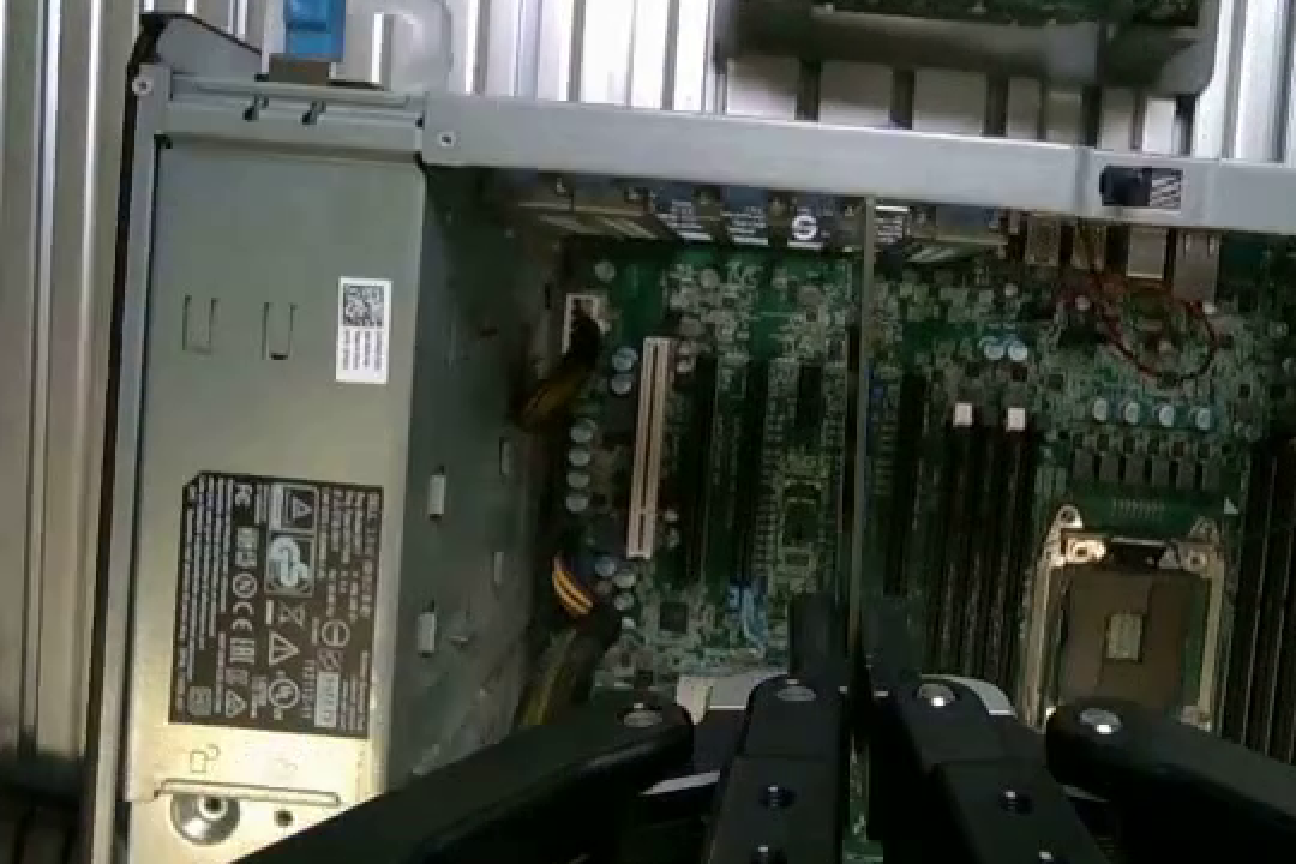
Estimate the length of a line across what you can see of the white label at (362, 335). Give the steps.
Real span ≈ 2.5 cm
Opposite edges: (361, 383), (365, 280)
Span in pixels = √((365 − 361)² + (383 − 280)²) = 103 px
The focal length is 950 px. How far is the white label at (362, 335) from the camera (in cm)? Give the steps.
Distance = focal length × real span ÷ span in pixels = 950 × 2.5 ÷ 103 = 23.1 cm
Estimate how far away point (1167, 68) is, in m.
0.390
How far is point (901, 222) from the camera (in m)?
0.272
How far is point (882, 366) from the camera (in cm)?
37.9
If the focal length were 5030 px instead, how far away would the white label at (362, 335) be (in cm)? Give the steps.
Distance = focal length × real span ÷ span in pixels = 5030 × 2.5 ÷ 103 = 122.1 cm
